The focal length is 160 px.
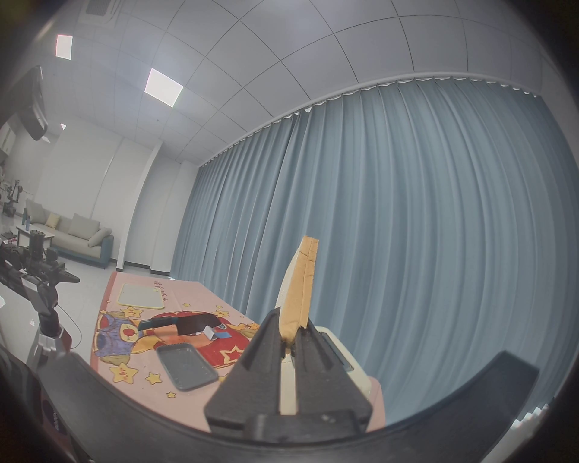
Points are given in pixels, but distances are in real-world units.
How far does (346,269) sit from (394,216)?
0.431m

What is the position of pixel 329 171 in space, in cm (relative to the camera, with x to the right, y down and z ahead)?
(32.8, -49.7, 122.2)

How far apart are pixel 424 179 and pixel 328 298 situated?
3.165 feet

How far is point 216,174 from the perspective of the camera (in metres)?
2.702

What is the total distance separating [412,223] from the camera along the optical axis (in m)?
0.778

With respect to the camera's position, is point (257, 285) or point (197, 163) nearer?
point (257, 285)

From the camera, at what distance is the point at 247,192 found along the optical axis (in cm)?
177.8

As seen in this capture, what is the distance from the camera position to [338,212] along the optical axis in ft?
3.499

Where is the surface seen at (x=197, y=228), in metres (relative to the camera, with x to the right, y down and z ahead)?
(-1.673, -0.060, 2.596)

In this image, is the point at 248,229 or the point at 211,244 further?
the point at 211,244

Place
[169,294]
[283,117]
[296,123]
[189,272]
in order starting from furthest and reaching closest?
[189,272]
[283,117]
[296,123]
[169,294]

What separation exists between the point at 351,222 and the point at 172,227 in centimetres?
390.5

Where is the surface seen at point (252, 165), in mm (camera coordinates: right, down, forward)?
(-491, -879, 1973)

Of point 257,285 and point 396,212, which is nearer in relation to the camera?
point 396,212

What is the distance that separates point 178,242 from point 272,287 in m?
3.188

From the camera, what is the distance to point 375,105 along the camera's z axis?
3.535 feet

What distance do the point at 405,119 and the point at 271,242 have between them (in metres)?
1.519

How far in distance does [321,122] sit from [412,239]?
1.388 m

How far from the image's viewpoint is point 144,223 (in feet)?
9.199

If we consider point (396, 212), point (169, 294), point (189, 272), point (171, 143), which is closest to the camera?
point (169, 294)

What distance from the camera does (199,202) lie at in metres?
2.879

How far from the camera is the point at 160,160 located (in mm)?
2990

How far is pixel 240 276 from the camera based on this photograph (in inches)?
58.34
